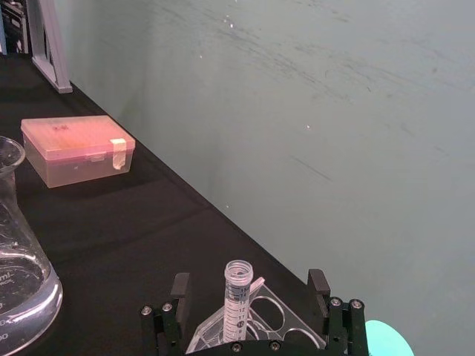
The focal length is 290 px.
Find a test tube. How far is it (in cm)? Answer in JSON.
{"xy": [238, 298], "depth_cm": 18.9}
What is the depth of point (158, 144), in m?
1.101
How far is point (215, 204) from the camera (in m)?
0.979
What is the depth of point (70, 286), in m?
0.270
